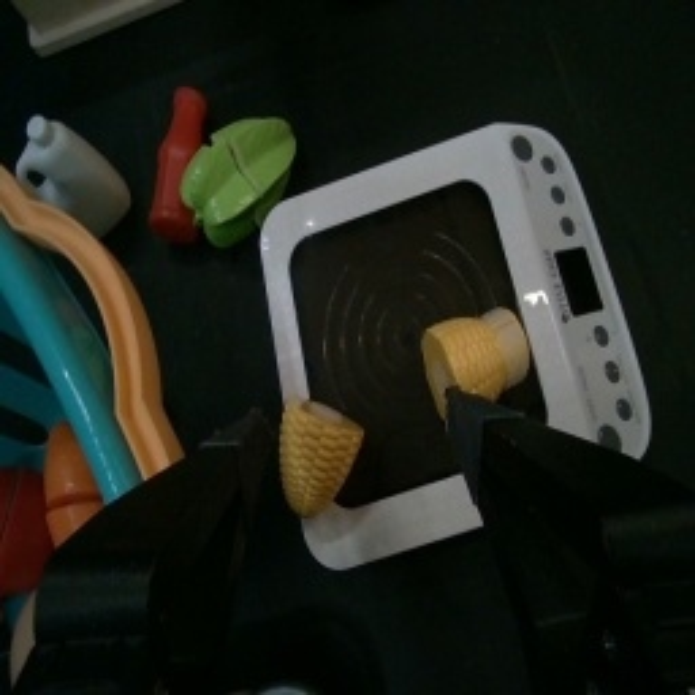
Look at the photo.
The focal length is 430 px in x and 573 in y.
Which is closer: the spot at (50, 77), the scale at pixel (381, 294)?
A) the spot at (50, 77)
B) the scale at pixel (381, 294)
B
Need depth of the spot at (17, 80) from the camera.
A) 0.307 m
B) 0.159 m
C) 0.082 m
A
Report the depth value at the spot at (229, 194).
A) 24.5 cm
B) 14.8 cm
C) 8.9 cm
A
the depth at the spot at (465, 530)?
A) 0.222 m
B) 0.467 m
A
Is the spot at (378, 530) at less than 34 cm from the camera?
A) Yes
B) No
A
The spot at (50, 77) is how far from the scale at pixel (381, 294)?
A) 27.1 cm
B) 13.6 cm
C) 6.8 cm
A
